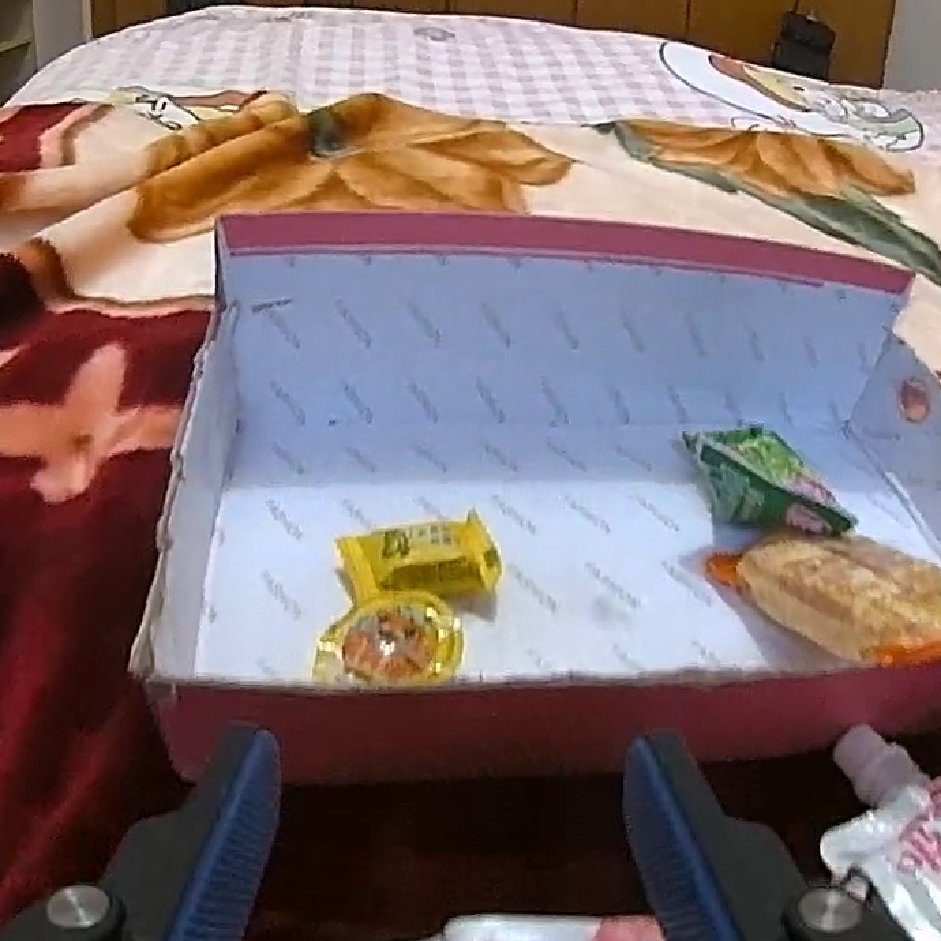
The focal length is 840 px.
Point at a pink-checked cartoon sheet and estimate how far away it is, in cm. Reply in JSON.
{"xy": [480, 56], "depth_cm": 85.1}
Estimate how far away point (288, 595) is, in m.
0.259
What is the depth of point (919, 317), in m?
0.478
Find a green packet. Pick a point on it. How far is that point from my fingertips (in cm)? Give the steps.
Where the fingertips would meet: at (440, 748), depth ≈ 13.1 cm
Green packet: at (758, 482), depth ≈ 26.0 cm
Ahead = object depth - fingertip depth = 26.0 - 13.1 = 12.9 cm
Right of the fingertips ≈ 10.4 cm
Down from the fingertips ≈ -5.1 cm
Distance = sqrt(ahead^2 + right^2 + down^2) = sqrt(12.9^2 + 10.4^2 + (-5.1)^2) = 17.3 cm
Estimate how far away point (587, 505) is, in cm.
30.0
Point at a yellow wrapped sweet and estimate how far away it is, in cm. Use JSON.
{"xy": [419, 553], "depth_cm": 25.2}
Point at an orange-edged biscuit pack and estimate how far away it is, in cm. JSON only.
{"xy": [862, 607], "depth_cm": 20.9}
